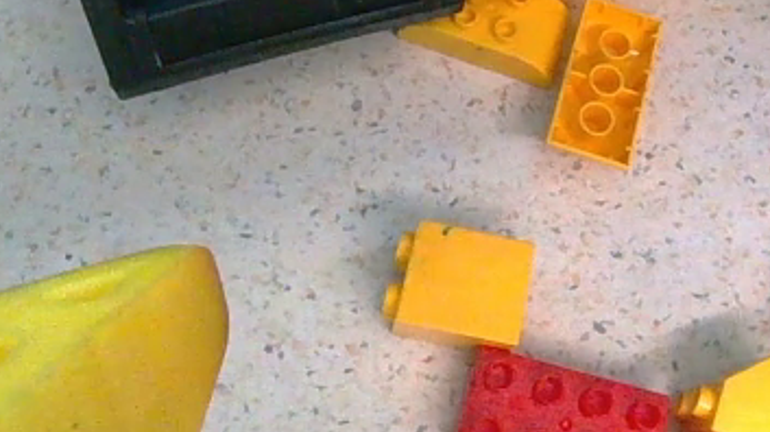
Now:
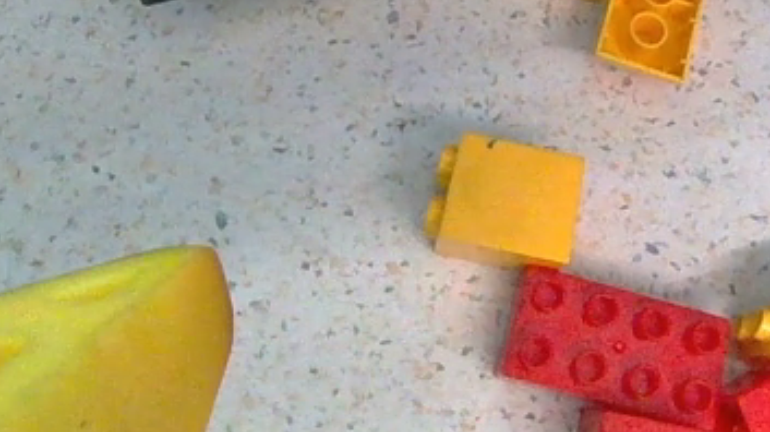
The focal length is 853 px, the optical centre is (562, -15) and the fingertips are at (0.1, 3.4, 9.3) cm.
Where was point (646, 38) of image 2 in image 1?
[594, 126]
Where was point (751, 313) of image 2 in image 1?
[690, 390]
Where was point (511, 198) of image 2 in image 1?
[465, 281]
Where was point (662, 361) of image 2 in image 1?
out of view
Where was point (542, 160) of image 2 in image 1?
[494, 245]
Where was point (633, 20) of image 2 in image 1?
[582, 109]
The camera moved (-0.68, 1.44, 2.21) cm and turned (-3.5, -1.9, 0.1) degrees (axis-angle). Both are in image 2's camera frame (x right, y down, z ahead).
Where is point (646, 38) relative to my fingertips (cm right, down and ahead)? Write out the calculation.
Same point in image 1: (594, 126)
Lens distortion: small
Without the rotation = (594, 126) rotated by (3.5, 1.9, -0.1) degrees = (622, 73)
Parallax in y = 73 − 38 = 35 px
Pixels from centre = 73 − (-15) = 88 px
Depth = (focal length × move down − pixels from centre × move ahead) / parallax = (853 × 1.44 − 88 × 2.21) / 35 = (1228.32 − 194.48) / 35 = 1033.84 / 35 = 29.5 cm
Right of the camera = (x − centre x) × depth / focal length = (646 − 562) × 29.5 / 853 = 2.9 cm
Down from the camera = (y − centre y) × depth / focal length = (38 − (-15)) × 29.5 / 853 = 1.8 cm
From the fingertips = (right, down, depth) − fingertips = (2.9, 1.8, 29.5) − (0.1, 3.4, 9.3) = (2.8, -1.6, 20.2) cm
Between the fingers? no
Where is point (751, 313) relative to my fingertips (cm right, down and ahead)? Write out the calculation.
Same point in image 1: (690, 390)
Lens distortion: small
Without the rotation = (690, 390) rotated by (3.5, 1.9, -0.1) degrees = (716, 330)
Parallax in x = 716 − 751 = -35 px
Pixels from centre = 716 − 562 = 154 px
Depth = (focal length × move right − pixels from centre × move ahead) / parallax = (853 × (-0.68) − 154 × 2.21) / (-35) = (-580.04 − 340.34) / (-35) = -920.38 / (-35) = 26.3 cm
Right of the camera = (x − centre x) × depth / focal length = (751 − 562) × 26.3 / 853 = 5.8 cm
Down from the camera = (y − centre y) × depth / focal length = (313 − (-15)) × 26.3 / 853 = 10.1 cm
From the fingertips = (right, down, depth) − fingertips = (5.8, 10.1, 26.3) − (0.1, 3.4, 9.3) = (5.7, 6.7, 17.0) cm
Between the fingers? no
